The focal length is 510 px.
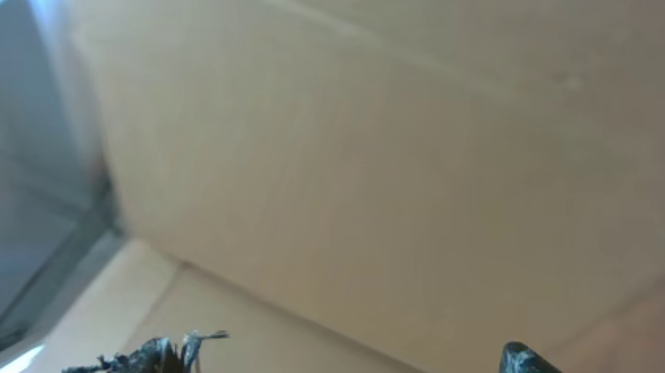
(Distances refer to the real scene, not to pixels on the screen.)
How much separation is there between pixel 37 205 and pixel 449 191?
4.153 m

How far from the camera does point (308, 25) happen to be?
49.6 centimetres

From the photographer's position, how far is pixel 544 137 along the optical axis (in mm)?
487

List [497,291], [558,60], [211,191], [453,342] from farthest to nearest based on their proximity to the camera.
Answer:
1. [453,342]
2. [211,191]
3. [497,291]
4. [558,60]

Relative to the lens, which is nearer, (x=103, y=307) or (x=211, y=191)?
(x=211, y=191)

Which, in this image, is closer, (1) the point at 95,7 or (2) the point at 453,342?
(1) the point at 95,7

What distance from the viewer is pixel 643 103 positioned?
1.388 ft

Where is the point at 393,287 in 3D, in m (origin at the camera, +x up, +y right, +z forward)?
(-0.159, 0.097, 0.810)

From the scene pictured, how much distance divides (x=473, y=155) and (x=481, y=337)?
411 mm

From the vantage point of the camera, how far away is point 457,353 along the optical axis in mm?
896

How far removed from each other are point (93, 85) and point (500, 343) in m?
0.723

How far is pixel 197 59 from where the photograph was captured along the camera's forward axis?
23.19 inches

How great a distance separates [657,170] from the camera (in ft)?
1.527

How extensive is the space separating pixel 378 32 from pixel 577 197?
0.886ft

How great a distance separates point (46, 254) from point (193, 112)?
13.349ft

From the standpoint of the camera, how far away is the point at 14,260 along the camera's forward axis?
13.227 feet

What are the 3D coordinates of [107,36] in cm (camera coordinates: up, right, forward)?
(18.2, -27.2, 62.2)

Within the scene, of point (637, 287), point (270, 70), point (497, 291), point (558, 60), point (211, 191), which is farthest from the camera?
point (211, 191)

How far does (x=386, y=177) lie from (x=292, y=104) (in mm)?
143

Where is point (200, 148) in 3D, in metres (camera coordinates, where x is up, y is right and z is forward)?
(0.053, -0.184, 0.723)

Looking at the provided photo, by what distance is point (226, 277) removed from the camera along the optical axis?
1040 millimetres

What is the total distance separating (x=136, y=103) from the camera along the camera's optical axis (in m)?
0.701

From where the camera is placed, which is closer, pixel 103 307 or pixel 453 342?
pixel 453 342
